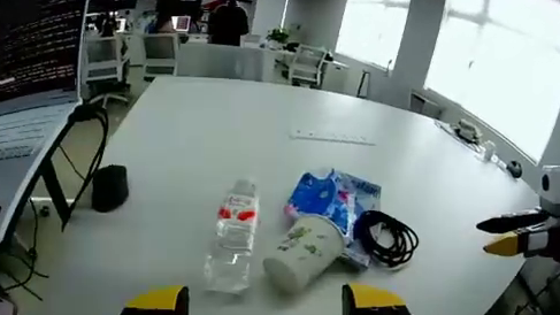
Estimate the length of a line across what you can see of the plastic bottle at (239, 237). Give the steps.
Physical size ≈ 4.1 cm
Endpoints: (215, 234), (253, 239)
Size in pixels = sqrt((253 - 215)^2 + (239 - 234)^2) = 38 px
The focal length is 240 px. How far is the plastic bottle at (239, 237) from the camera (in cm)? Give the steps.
Depth = focal length * physical size / size in pixels = 240 * 4.1 / 38 = 25.9 cm
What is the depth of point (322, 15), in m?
4.324
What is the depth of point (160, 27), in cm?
216.6
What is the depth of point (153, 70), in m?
2.327
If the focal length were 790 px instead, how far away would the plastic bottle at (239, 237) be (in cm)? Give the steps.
Depth = focal length * physical size / size in pixels = 790 * 4.1 / 38 = 85.2 cm
